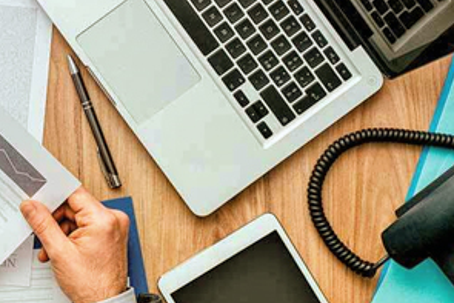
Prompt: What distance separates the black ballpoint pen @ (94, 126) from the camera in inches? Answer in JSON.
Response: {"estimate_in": 42.8}

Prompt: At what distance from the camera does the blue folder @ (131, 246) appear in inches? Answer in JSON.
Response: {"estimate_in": 42.9}

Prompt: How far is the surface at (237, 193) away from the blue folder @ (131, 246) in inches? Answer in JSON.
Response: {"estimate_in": 4.6}

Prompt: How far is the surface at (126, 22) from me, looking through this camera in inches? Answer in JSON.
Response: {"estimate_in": 42.3}

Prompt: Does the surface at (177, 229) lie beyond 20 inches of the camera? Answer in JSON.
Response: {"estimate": true}

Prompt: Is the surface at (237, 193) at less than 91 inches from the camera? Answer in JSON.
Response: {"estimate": true}

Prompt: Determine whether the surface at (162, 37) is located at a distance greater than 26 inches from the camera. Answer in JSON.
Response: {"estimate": true}

